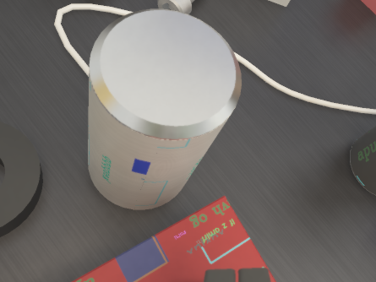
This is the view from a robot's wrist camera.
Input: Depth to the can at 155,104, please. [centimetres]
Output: 17.3 cm
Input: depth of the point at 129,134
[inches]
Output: 6.9 in
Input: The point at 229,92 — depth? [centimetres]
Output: 18.3 cm
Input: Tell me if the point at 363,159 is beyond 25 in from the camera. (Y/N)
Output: N
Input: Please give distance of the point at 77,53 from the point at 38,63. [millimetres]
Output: 26 mm
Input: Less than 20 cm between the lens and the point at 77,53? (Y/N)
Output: N
